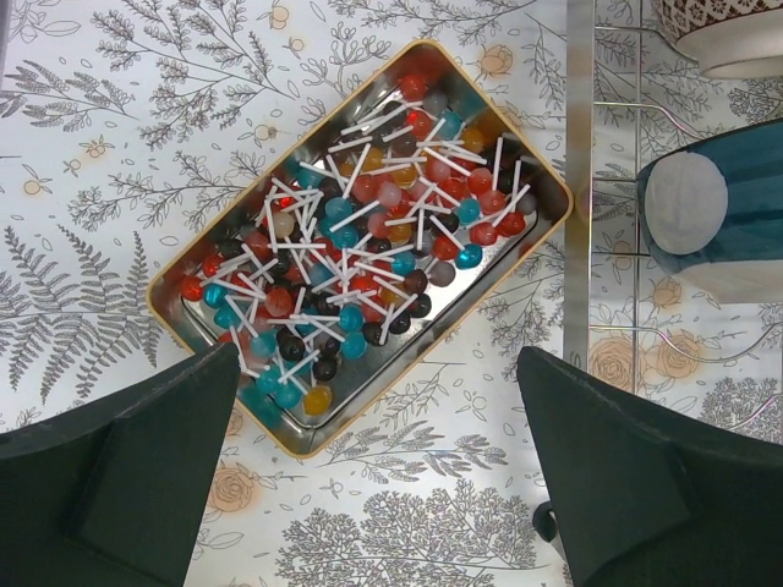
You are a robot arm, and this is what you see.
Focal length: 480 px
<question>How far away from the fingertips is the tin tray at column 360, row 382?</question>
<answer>0.132 m.</answer>
